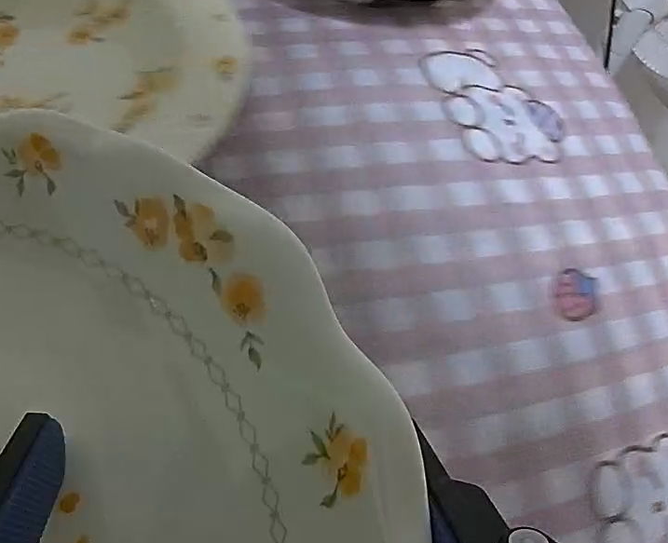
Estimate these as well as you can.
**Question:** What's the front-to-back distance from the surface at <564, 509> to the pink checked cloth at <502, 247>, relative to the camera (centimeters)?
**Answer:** 5.0

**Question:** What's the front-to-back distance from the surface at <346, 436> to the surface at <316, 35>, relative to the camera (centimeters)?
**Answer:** 18.0

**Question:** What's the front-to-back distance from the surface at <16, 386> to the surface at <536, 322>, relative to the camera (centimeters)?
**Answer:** 9.4

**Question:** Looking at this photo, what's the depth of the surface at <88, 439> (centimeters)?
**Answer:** 11.3

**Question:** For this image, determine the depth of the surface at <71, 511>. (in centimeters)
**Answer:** 10.6

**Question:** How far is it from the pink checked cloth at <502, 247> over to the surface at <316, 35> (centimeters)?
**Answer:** 14.3

